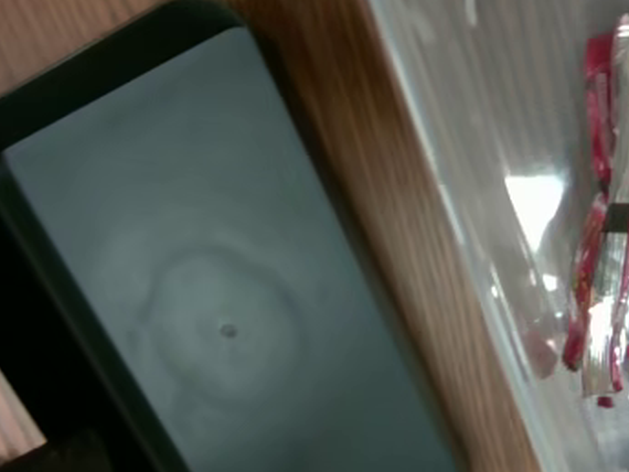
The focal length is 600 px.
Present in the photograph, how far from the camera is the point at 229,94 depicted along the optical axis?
271 mm

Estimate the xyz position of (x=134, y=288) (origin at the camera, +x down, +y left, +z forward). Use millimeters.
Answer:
(27, 89, 314)

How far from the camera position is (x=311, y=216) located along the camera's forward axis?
27.7 centimetres

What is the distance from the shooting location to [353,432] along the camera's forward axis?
0.303 metres

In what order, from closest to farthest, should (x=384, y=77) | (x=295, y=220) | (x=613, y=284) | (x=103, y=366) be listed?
(x=613, y=284) → (x=384, y=77) → (x=295, y=220) → (x=103, y=366)

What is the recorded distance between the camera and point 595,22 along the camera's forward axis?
0.220m

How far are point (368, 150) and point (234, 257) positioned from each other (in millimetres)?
84

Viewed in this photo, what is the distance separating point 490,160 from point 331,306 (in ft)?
0.335

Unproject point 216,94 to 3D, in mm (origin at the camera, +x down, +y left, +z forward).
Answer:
(-62, 42, 272)

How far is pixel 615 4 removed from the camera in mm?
216

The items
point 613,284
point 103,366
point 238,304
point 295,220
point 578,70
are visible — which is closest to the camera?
point 613,284

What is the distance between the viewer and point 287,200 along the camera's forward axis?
27.7cm

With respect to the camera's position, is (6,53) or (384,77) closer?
(384,77)

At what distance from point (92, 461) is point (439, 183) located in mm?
191

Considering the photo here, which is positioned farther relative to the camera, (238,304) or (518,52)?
(238,304)

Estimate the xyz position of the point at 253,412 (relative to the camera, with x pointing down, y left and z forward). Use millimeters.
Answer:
(93, 31, 316)

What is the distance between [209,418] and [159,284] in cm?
7.8

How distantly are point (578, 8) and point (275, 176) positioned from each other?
5.72 inches

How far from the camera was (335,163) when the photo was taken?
0.267m

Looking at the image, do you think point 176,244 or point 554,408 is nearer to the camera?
point 554,408

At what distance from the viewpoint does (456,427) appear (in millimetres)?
287

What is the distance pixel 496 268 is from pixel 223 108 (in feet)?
0.461

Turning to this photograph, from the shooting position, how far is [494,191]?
0.249 meters
